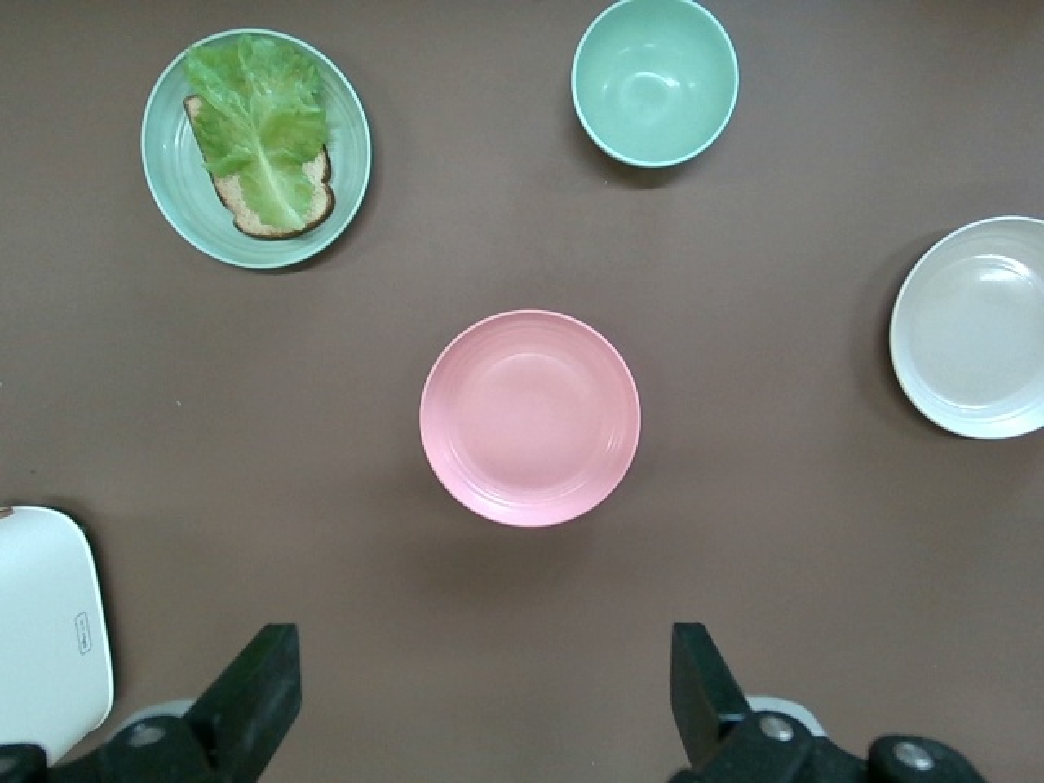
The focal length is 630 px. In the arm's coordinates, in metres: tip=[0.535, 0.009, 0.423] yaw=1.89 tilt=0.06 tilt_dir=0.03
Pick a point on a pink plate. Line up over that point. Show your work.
Pink plate: pixel (530, 411)
Where the gripper would land: (524, 396)
Error right in the picture: about 0.006 m
Error up in the picture: about -0.015 m
Picture right, in the arm's axes = (cos(yaw), sin(yaw)) = (cos(1.89), sin(1.89)) = (-0.314, 0.949)
Picture up, in the arm's axes = (-sin(yaw), cos(yaw)) = (-0.949, -0.314)
Move = error right * picture right + error up * picture up = 0.006 * (-0.314, 0.949) + (-0.015) * (-0.949, -0.314) = (0.012, 0.010) m
New position = tip + move = (0.535, 0.009) + (0.012, 0.010) = (0.547, 0.019) m
Length of the move = sqrt(0.012^2 + 0.010^2) = 0.016 m
Lined up to begin with (within 0.02 m)? 0.016 < 0.02, so yes
